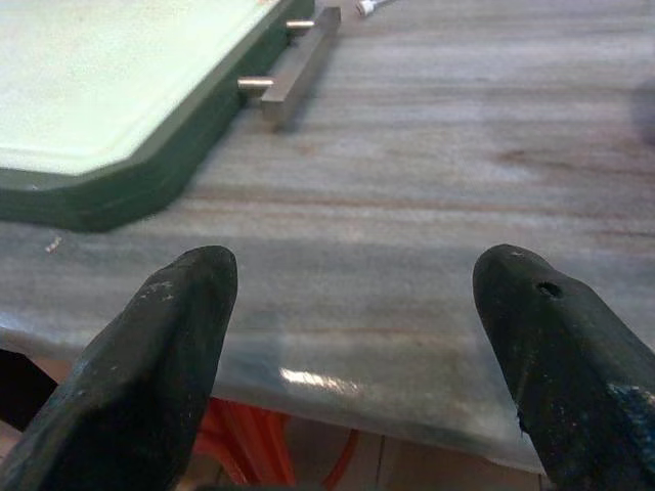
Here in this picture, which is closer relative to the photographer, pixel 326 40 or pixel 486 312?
pixel 486 312

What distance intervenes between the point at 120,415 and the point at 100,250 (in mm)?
99

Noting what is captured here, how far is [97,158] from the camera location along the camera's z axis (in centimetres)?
13.8

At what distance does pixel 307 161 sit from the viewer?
168 millimetres

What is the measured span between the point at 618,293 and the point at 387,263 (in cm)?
6.6

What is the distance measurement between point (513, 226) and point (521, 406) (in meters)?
0.073

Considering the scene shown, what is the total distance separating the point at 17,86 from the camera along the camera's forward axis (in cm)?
17.9

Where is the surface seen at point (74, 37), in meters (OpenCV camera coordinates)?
(-0.138, -0.111, 0.219)

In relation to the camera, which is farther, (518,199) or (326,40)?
(326,40)

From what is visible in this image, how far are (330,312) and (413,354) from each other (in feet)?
0.086

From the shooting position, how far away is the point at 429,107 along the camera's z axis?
192 mm

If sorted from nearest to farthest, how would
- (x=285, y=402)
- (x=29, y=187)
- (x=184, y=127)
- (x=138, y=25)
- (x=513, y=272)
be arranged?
(x=513, y=272), (x=285, y=402), (x=29, y=187), (x=184, y=127), (x=138, y=25)

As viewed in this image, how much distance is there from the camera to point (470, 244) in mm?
134

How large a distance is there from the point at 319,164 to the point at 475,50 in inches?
5.27

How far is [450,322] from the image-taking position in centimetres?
11.5

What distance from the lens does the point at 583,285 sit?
0.252 feet

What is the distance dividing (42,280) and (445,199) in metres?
0.137

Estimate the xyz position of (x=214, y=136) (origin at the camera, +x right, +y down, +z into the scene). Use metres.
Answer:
(-0.050, -0.047, 0.176)

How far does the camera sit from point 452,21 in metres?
0.267

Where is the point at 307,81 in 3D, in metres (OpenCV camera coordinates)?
(-0.013, -0.083, 0.207)

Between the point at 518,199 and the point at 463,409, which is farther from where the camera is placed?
the point at 518,199

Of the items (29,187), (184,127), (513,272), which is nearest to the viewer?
(513,272)

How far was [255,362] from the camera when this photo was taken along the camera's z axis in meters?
0.110
